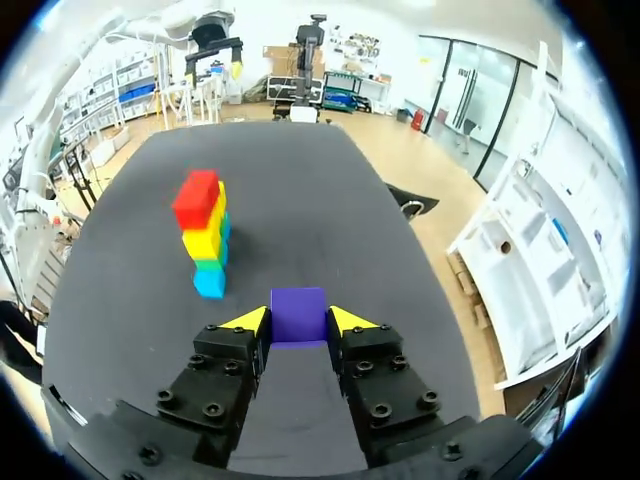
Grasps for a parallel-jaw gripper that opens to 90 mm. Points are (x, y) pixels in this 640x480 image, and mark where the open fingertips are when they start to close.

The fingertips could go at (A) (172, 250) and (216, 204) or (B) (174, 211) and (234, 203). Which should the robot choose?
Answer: B

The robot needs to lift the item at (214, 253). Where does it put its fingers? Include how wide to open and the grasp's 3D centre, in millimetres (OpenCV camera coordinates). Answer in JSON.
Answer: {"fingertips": [[172, 211], [231, 215]], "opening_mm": 71, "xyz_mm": [-110, -21, 198]}

